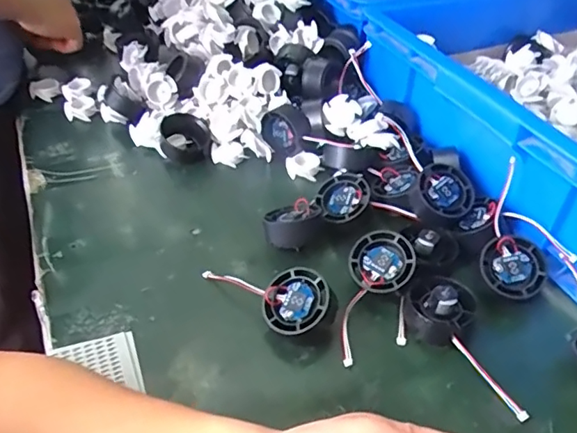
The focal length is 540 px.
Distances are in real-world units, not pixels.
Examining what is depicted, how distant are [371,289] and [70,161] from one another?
0.354 meters

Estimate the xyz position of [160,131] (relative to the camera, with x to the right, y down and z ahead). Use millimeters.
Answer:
(-137, -91, 577)

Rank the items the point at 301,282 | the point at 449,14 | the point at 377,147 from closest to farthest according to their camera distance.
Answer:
the point at 301,282 < the point at 377,147 < the point at 449,14

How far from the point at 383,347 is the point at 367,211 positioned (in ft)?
0.423

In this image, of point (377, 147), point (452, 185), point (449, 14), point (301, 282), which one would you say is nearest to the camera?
point (301, 282)

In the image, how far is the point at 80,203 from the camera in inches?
20.96

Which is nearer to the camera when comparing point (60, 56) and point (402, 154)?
point (402, 154)

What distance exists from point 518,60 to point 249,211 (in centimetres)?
41.6

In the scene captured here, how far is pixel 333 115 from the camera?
574mm

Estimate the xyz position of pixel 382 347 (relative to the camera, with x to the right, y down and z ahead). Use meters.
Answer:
(0.073, 0.101, 0.418)

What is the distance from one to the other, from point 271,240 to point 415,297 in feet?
0.427

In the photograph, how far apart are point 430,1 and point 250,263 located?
0.402 meters

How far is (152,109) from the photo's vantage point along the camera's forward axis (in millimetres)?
623

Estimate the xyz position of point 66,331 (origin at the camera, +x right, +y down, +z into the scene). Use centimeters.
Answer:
(-17.0, 8.8, 41.4)

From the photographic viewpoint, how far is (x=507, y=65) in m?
0.692

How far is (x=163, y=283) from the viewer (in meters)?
0.461

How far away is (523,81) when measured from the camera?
67.9 centimetres

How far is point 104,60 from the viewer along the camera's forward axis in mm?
767

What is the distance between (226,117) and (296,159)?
0.300 ft

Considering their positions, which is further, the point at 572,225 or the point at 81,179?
the point at 81,179

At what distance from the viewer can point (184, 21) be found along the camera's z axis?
65.4cm

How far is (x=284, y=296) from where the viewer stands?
41.5 centimetres
